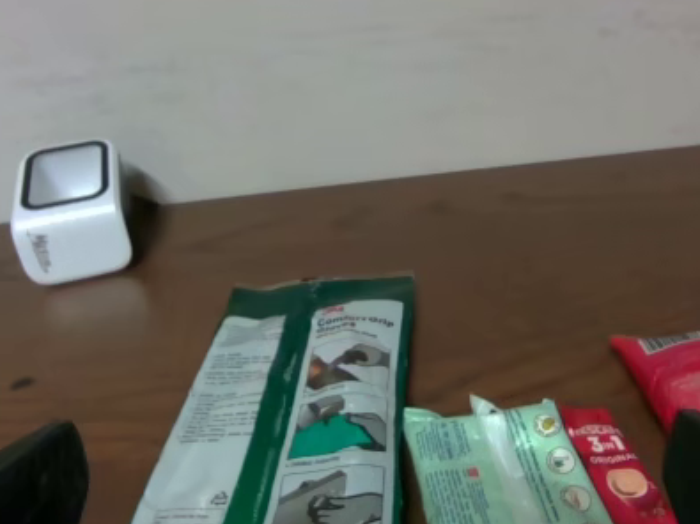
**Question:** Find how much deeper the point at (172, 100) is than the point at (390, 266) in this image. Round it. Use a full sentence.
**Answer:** Compared with the point at (390, 266), the point at (172, 100) is farther from the lens by 4 in.

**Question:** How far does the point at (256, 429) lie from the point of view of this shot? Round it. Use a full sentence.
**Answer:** The point at (256, 429) has a depth from the camera of 12 in.

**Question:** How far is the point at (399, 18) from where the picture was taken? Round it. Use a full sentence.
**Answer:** The distance between the lens and the point at (399, 18) is 21 in.

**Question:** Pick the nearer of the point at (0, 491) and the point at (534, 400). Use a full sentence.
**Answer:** Of the point at (0, 491) and the point at (534, 400), the shallower in depth is the point at (0, 491).

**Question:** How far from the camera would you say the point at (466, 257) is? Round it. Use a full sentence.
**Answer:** From the viewpoint of this photo, the point at (466, 257) is 19 in away.

